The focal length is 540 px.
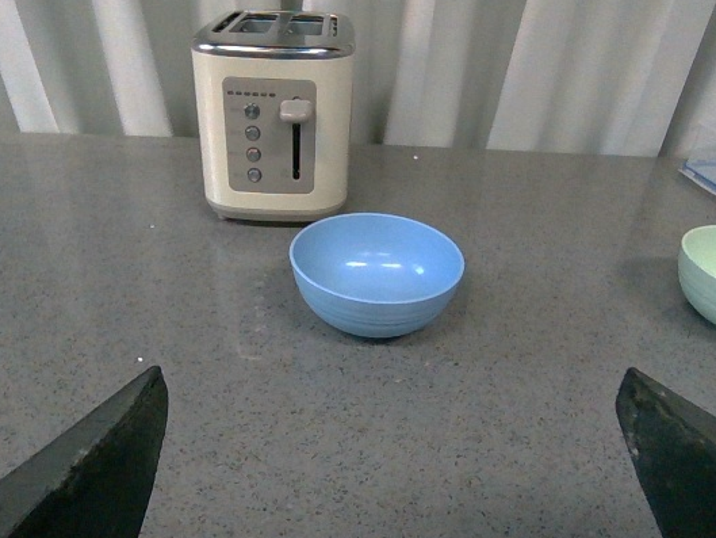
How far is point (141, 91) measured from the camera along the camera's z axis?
2.423 ft

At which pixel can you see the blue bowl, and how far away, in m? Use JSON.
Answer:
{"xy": [376, 274], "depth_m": 0.475}

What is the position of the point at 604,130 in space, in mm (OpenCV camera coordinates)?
(366, -205, 816)

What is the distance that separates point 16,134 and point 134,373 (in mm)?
611

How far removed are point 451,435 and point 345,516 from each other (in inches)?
3.45

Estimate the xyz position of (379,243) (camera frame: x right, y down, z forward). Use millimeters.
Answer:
(19, -23, 479)

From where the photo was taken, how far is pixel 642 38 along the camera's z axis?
2.427 feet

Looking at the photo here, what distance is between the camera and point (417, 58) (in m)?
0.72

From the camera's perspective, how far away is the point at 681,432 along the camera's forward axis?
8.5 cm

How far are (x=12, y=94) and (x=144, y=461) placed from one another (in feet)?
2.79

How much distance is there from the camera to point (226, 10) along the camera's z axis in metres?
0.69

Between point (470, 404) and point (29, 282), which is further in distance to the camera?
point (29, 282)

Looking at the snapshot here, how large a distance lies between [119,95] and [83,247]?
0.33m

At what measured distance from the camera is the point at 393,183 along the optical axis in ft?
2.25

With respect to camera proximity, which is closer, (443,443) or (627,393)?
(627,393)

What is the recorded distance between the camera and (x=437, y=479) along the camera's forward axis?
0.31m

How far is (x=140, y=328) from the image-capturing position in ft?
1.33

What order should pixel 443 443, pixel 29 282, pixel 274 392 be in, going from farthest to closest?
pixel 29 282 → pixel 274 392 → pixel 443 443
